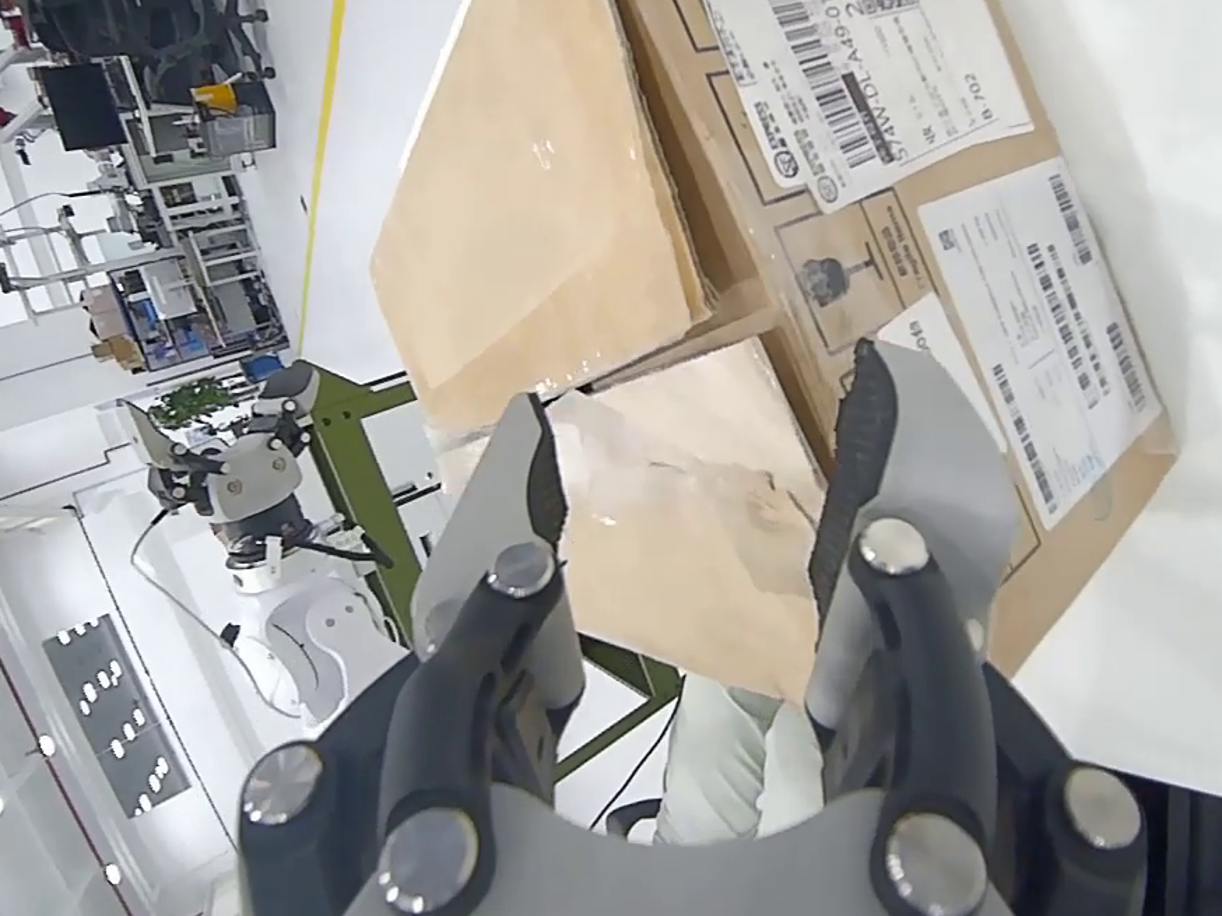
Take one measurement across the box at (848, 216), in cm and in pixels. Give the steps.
Real size ≈ 25.3 cm
Opposite edges: (454, 47), (1134, 338)
Apparent size = √((1134 − 454)² + (338 − 47)²) = 740 px
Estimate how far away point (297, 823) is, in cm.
6.3
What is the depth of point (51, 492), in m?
5.70
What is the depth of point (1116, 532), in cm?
21.2
